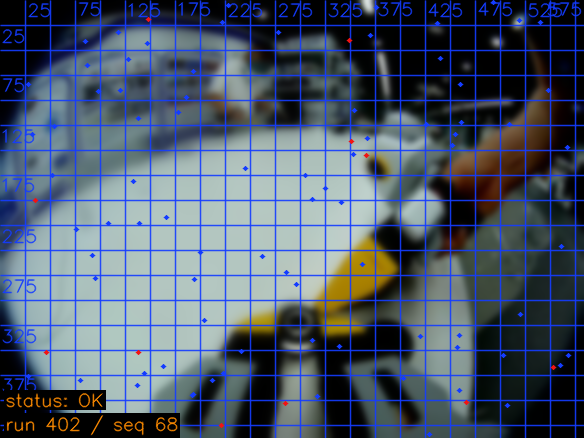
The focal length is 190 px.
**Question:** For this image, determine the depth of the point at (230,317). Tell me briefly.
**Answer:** Roughly 5.4 in.

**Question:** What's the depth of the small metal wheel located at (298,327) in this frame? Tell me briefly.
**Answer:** Somewhere near 4.5 in.

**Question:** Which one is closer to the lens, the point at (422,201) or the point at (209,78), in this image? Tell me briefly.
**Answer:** The point at (422,201) is closest.

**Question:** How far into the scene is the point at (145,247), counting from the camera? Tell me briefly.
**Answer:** That's 7.7 in.

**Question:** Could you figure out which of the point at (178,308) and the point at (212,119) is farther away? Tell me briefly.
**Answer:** I'd go with the point at (212,119).

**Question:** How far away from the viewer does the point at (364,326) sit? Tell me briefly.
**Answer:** Estimated at 5.2 in.

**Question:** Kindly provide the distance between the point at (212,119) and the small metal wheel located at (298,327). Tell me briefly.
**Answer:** About 107.9 in, straight-line.

